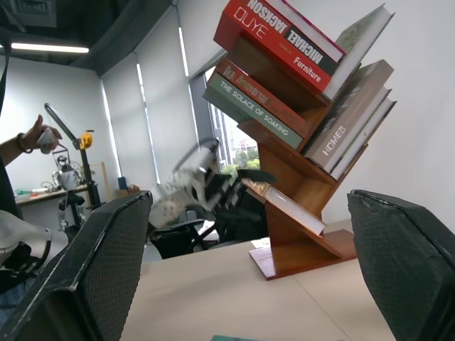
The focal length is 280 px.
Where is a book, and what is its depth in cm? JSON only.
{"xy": [346, 111], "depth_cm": 54.8}
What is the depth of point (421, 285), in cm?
6.3
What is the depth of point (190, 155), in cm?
50.6
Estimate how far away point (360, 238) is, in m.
0.09
